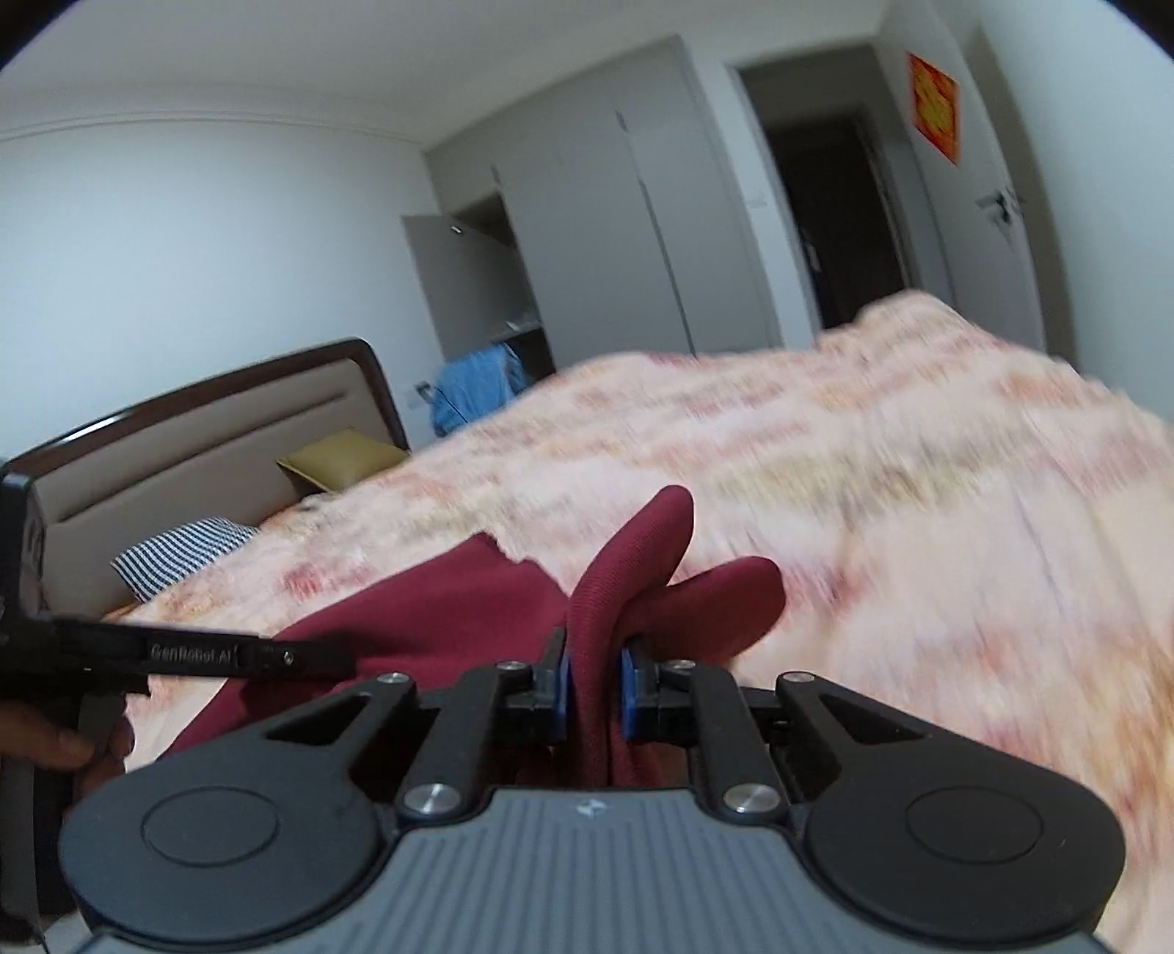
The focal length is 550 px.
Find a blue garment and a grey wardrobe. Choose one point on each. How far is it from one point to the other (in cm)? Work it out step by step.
Blue garment: at (478, 382), depth ~ 280.2 cm
Grey wardrobe: at (609, 170), depth ~ 257.2 cm
Difference across the image ~ 137.1 cm
Depth difference = 280.2 - 257.2 = 23.0 cm
Distance = sqrt(difference across the image**2 + depth difference**2) = sqrt(137.1**2 + 23.0**2) = 139.0 cm
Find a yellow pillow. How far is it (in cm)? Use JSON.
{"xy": [344, 459], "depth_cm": 182.8}
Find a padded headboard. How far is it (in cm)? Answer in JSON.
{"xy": [193, 452], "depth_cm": 146.4}
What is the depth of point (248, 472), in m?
1.639
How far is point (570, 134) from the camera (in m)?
2.551
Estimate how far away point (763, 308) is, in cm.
261.4
